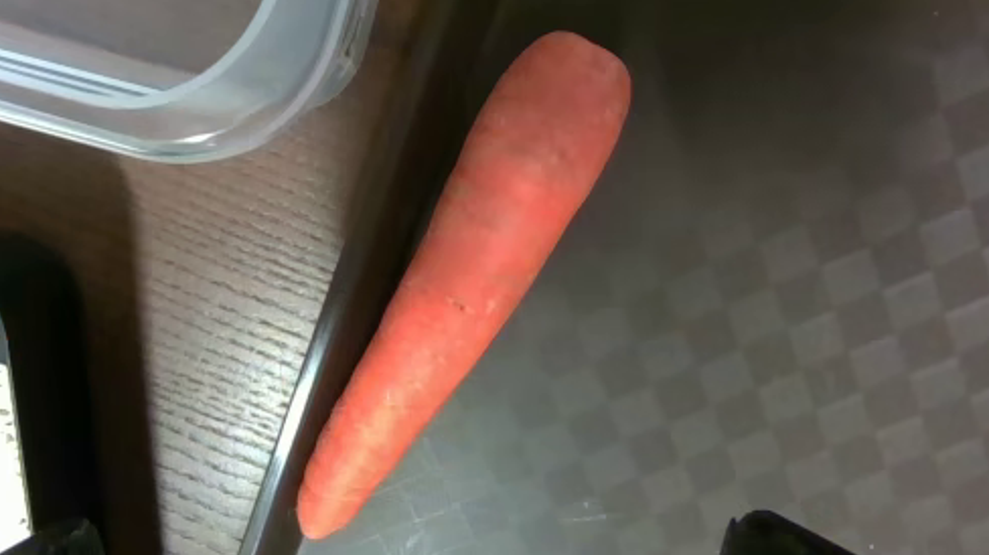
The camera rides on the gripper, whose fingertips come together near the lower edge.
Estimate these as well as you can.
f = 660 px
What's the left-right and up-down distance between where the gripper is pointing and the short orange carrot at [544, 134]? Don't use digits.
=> twenty-seven millimetres right; forty-six millimetres up
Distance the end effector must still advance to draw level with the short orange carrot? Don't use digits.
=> sixty-seven millimetres
